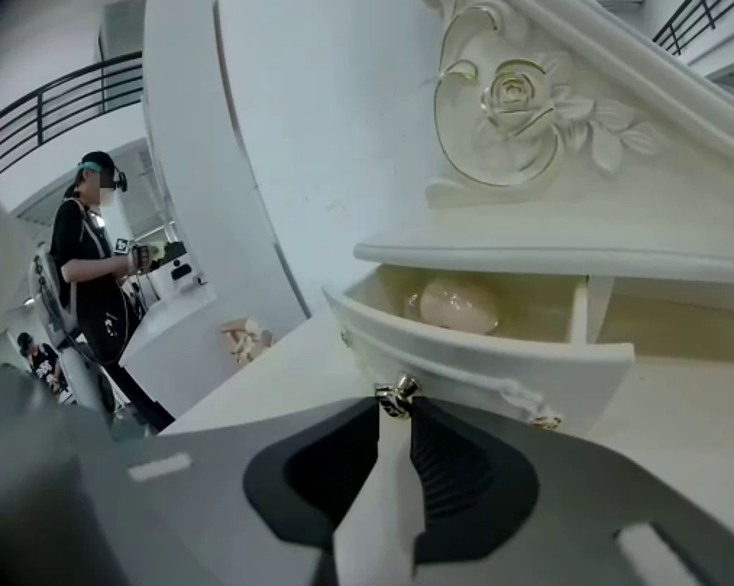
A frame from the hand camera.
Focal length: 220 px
Estimate the distance from the camera to point <432, 486>.
A: 1.1 in B: 3.0 in C: 5.0 in D: 1.9 in
Answer: B
Estimate the distance from the camera to point <397, 138>.
A: 11.4 in B: 72.3 in C: 39.0 in D: 21.1 in
Answer: A
Estimate the distance from the camera to point <252, 187>.
A: 14.1 in B: 27.8 in
Answer: B
